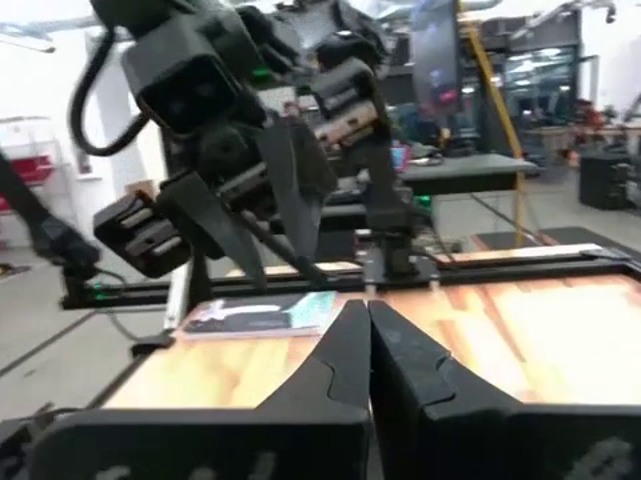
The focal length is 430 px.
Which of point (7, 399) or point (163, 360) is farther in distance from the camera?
point (7, 399)

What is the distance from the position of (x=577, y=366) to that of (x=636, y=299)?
0.748 feet

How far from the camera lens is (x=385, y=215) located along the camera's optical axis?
704 millimetres

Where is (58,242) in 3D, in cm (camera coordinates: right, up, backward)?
(-49.1, -0.4, -81.5)

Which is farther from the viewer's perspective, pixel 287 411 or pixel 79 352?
pixel 79 352

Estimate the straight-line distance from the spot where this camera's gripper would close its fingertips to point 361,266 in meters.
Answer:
0.738

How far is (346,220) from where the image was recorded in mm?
1198

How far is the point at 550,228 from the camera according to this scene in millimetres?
4238

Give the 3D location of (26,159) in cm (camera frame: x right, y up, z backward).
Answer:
(-336.6, 92.4, -499.0)

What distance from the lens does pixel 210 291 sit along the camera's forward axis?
2.603 ft

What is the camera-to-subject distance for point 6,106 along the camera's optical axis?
4829 millimetres

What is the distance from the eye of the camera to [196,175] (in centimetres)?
23.1

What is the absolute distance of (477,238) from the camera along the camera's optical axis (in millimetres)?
3623

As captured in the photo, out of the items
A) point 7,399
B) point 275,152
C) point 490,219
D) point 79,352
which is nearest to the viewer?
point 275,152

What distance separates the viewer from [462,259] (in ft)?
2.767

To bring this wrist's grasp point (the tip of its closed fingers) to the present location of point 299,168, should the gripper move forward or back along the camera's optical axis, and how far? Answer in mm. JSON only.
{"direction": "forward", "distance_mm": 137}

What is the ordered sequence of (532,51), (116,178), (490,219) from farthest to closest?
(116,178), (532,51), (490,219)

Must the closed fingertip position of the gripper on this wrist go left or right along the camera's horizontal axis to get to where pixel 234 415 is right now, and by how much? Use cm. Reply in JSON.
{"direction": "left", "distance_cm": 2.0}

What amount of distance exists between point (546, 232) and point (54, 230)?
4.275m

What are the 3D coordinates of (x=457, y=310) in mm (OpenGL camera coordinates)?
(204, -105, -641)

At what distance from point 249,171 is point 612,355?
46.4cm

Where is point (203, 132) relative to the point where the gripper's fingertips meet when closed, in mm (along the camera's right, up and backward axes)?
(-77, 79, -132)

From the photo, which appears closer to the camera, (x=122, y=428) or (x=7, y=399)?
(x=122, y=428)

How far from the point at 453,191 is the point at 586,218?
412.8 cm

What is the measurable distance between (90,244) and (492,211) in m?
4.305

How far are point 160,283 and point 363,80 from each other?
0.725m

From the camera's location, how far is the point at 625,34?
15.473 ft
